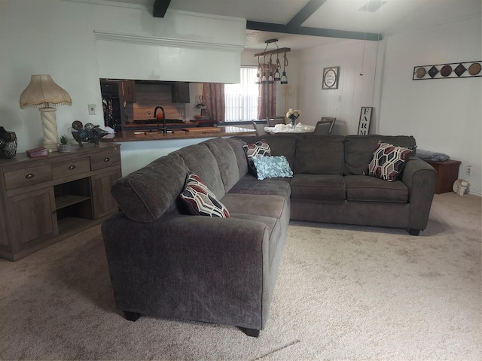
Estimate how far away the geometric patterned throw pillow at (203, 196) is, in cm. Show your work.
Edge pixels: (188, 172), (228, 217)
Physical span ≈ 37.1 cm
Span in pixels = √((228 - 188)² + (217 - 172)²) = 60 px
Focal length ≈ 330 px
Distance = focal length × physical span / span in pixels = 330 × 37.1 / 60 = 204.1 cm
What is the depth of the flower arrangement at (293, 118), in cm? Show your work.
Edge pixels: (292, 108), (292, 127)
Physical span ≈ 35.9 cm
Span in pixels = 127 - 108 = 19 px
Distance = focal length × physical span / span in pixels = 330 × 35.9 / 19 = 623.5 cm
